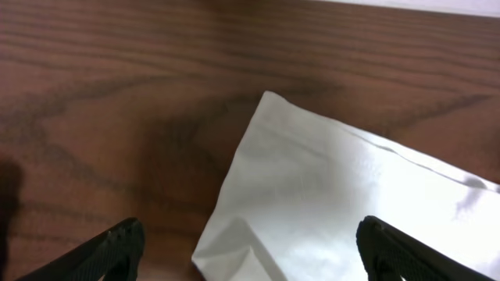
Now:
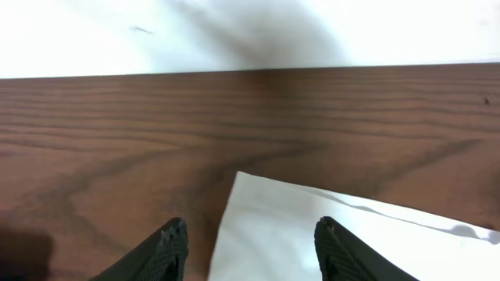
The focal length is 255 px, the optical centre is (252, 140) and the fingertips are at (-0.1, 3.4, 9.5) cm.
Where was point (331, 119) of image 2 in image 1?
[348, 60]
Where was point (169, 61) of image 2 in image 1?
out of view
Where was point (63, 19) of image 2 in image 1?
out of view
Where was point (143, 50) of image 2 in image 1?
out of view
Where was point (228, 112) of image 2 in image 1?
[236, 39]
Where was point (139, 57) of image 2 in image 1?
out of view
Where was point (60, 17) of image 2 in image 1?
out of view
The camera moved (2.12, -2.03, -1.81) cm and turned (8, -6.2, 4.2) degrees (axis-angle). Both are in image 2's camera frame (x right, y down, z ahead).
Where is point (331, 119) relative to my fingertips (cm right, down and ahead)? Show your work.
Match in image 1: (348, 60)
Lens distortion: small
Corrected for the turn = (348, 60) rotated by (-8, 6.2, -4.2) degrees = (372, 87)
Disparity in x = 372 - 331 = 41 px
Pixels from centre = 372 - 252 = 120 px
Depth = (focal length * move right - pixels from centre * move ahead) / disparity = (255 * 2.12 - 120 * (-1.81)) / 41 = (540.6 - (-217.2)) / 41 = 757.8 / 41 = 18.5 cm
Right of the camera = (x - centre x) * depth / focal length = (331 - 252) * 18.5 / 255 = 5.7 cm
Down from the camera = (y - centre y) * depth / focal length = (119 - 140) * 18.5 / 255 = -1.5 cm
From the fingertips = (right, down, depth) - fingertips = (5.7, -1.5, 18.5) - (-0.1, 3.4, 9.5) = (5.8, -4.9, 9.0) cm
Would closing now pinch that exact spot? no
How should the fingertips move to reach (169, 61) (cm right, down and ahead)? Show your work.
Match in image 1: out of view, so can't triangulate
Depth by eye: about 19.7 cm
Right of the camera = (x - centre x) * depth / focal length = (169 - 252) * 19.7 / 255 = -6.4 cm
Down from the camera = (y - centre y) * depth / focal length = (61 - 140) * 19.7 / 255 = -6.1 cm
From the fingertips = (right, down, depth) - fingertips = (-6.4, -6.1, 19.7) - (-0.1, 3.4, 9.5) = (-6.3, -9.5, 10.2) cm
Would closing now pinch that exact spot? no
